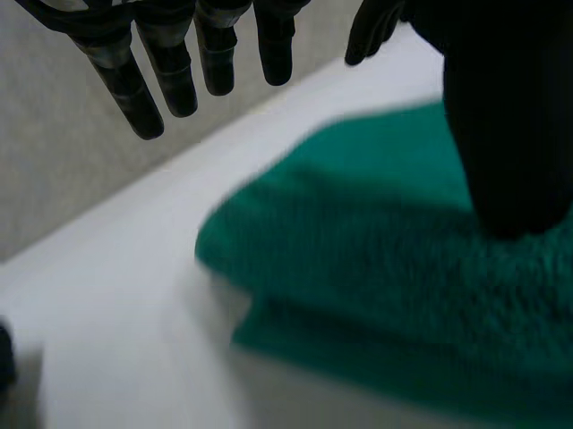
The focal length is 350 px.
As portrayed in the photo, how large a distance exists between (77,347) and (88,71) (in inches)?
17.90

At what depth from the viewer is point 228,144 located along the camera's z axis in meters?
0.521

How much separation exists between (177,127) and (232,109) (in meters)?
0.111

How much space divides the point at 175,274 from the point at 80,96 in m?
0.418

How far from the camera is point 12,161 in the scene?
20.19 inches

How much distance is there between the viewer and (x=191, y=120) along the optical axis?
25.04 inches

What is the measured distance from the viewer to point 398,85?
0.401 meters

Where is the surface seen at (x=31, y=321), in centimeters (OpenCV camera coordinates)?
(-22.7, 9.2, 30.9)

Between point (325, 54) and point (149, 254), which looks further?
point (325, 54)

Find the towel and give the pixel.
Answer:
(385, 269)

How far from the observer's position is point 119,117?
57.4cm

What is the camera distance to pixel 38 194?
0.538 m

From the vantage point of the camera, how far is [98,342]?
0.250 meters

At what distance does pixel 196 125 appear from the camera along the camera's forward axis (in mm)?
644

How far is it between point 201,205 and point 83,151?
1.048 feet

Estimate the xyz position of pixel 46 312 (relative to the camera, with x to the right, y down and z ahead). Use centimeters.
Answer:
(-21.7, 8.5, 31.3)

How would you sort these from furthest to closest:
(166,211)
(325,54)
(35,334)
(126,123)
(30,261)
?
(325,54), (126,123), (30,261), (166,211), (35,334)

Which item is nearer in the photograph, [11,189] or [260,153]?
[260,153]
